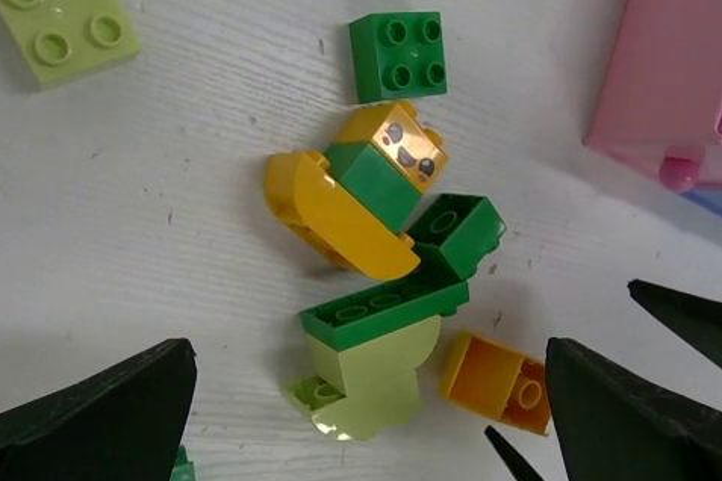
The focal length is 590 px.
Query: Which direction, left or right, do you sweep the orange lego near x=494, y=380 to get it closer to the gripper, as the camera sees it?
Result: Left.
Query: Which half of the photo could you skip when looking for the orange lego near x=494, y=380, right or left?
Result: Left.
